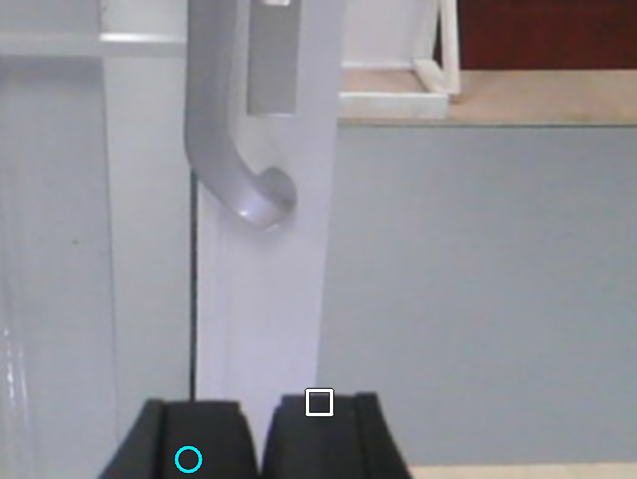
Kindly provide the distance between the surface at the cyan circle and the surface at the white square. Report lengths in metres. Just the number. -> 0.018
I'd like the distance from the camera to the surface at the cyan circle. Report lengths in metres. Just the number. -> 0.101
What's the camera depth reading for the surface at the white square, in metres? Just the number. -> 0.110
